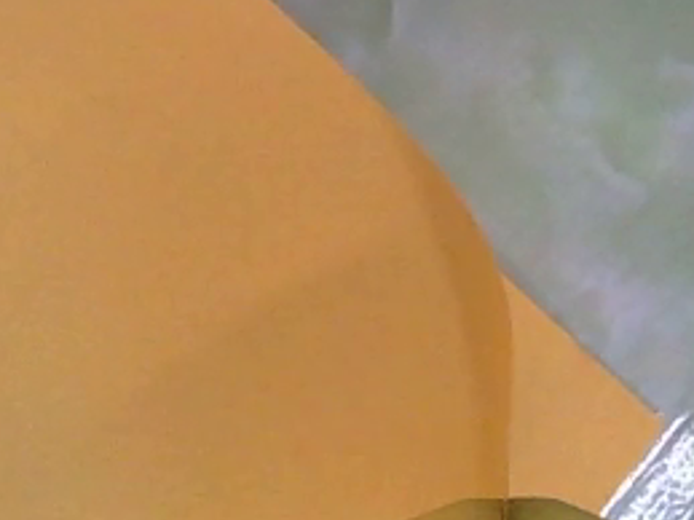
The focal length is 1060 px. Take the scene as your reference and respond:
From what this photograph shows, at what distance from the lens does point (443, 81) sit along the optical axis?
0.488 feet

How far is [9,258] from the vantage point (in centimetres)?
13.6

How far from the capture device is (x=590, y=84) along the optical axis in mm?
153

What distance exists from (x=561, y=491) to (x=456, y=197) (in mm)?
43

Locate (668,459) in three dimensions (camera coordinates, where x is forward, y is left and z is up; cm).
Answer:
(15.0, -4.6, -2.9)

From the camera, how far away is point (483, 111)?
0.490 feet

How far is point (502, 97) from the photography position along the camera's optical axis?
0.150 meters

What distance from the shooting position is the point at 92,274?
138 millimetres

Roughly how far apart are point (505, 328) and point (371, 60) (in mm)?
42

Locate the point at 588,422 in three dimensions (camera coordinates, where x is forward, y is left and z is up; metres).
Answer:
(0.148, -0.034, -0.023)

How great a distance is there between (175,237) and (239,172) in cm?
1.2

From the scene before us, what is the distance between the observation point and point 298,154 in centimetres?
14.4

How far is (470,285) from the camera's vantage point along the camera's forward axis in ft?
0.482

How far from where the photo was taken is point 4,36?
0.139 meters

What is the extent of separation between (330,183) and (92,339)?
0.036 m

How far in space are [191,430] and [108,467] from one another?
0.42 inches

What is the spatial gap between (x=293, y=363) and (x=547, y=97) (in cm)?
5.3

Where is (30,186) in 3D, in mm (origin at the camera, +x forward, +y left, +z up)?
(138, 39, 10)
